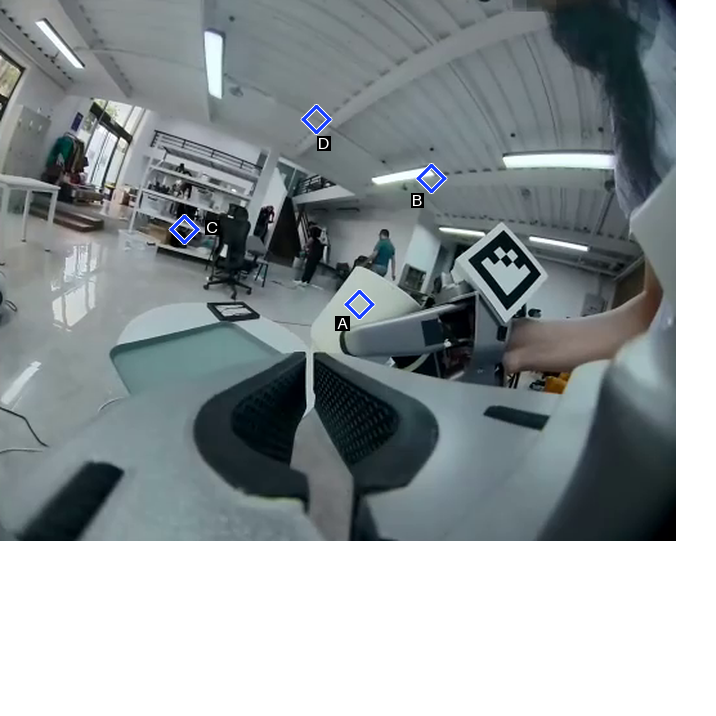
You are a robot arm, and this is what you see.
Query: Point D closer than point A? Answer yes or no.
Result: no
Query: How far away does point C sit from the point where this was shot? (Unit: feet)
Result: 10.4 ft
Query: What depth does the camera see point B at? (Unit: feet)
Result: 10.8 ft
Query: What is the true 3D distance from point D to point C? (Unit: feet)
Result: 10.7 ft
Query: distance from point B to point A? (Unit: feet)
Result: 13.0 ft
